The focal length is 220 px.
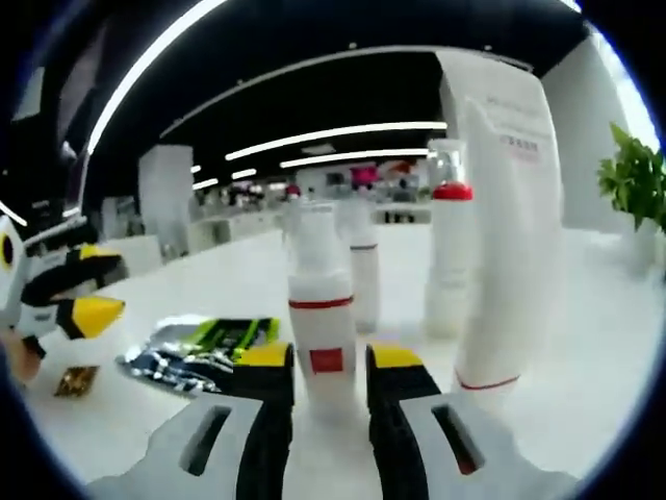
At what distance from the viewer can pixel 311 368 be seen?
0.309 feet

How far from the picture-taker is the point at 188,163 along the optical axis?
360.6 cm

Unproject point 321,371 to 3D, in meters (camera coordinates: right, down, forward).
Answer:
(-0.005, 0.059, 0.094)

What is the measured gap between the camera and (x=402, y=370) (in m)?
0.078

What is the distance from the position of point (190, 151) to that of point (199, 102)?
1415 millimetres

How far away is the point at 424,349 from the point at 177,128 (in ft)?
15.963

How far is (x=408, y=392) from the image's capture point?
6.3 cm

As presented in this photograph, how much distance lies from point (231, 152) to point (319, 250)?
17.465 ft

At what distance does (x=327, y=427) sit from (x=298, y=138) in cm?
491.5

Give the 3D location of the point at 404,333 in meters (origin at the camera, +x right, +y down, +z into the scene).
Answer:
(0.069, 0.080, 0.190)

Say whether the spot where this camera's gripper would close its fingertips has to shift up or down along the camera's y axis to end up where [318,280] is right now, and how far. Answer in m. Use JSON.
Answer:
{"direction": "up", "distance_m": 0.042}

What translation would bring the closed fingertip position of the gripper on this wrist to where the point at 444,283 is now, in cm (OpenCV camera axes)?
(8.0, -2.7, 3.2)

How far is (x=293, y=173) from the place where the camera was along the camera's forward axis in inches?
191.62

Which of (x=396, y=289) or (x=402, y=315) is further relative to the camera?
(x=396, y=289)

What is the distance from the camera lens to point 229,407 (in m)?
0.051

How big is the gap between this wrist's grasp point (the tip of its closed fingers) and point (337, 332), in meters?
0.040

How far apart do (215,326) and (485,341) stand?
9.65 inches

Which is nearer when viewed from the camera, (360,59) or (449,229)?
(449,229)

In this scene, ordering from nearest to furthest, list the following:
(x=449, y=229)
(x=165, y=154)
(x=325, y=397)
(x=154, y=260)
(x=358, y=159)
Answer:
(x=325, y=397) → (x=449, y=229) → (x=154, y=260) → (x=165, y=154) → (x=358, y=159)

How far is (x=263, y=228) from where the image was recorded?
2.671 meters

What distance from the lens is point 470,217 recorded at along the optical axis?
0.464ft

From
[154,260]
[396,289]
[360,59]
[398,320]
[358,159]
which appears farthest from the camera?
[358,159]

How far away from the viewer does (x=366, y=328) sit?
19.2cm

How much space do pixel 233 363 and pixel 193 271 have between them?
375 millimetres

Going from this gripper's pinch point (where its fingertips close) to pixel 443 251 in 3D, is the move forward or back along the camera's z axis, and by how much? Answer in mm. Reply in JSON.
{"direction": "forward", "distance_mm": 28}

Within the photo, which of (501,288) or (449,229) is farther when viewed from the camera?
(449,229)

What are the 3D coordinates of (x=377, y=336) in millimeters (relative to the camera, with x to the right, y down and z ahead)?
(43, 82, 191)
